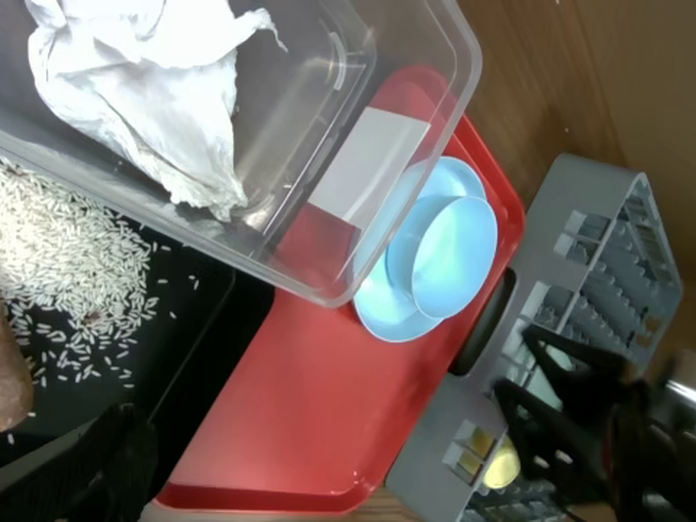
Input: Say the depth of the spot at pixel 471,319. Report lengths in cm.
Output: It's about 56.1 centimetres away.
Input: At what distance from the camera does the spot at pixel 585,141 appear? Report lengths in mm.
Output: It's roughly 614 millimetres from the lens.
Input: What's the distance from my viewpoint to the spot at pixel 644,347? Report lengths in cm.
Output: I'd say 83.5 centimetres.
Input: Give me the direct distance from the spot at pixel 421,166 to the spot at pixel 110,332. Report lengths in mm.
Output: Approximately 220 millimetres.
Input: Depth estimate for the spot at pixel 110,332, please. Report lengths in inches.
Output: Around 11.9 inches.
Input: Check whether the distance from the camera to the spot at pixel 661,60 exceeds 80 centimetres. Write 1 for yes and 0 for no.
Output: 0
